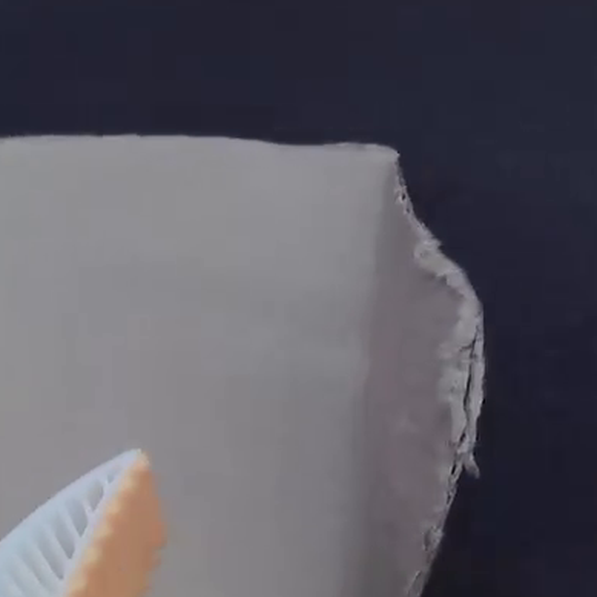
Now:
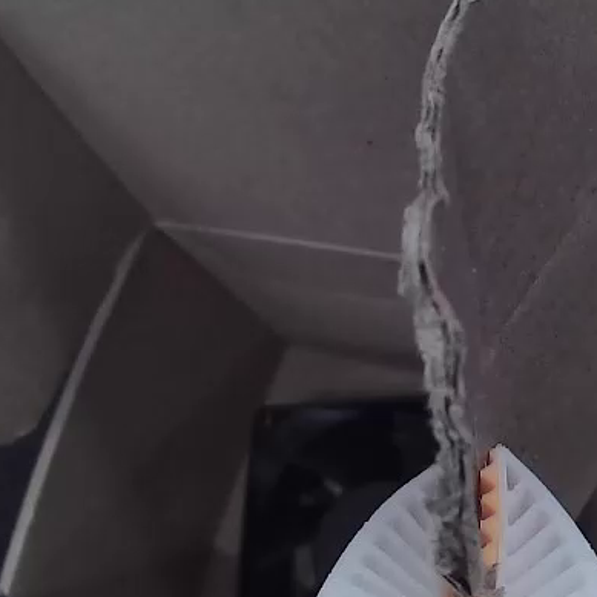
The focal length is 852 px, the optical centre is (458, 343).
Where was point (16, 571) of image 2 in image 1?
out of view
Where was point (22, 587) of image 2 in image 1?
out of view
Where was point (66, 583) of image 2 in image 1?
out of view
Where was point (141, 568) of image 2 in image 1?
out of view
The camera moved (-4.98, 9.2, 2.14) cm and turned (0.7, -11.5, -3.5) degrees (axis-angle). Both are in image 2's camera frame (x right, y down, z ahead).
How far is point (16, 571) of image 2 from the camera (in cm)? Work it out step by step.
In image 1: out of view, so can't triangulate
Estimated depth ~ 20.4 cm
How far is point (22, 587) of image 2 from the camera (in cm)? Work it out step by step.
In image 1: out of view, so can't triangulate
Estimated depth ~ 20.6 cm
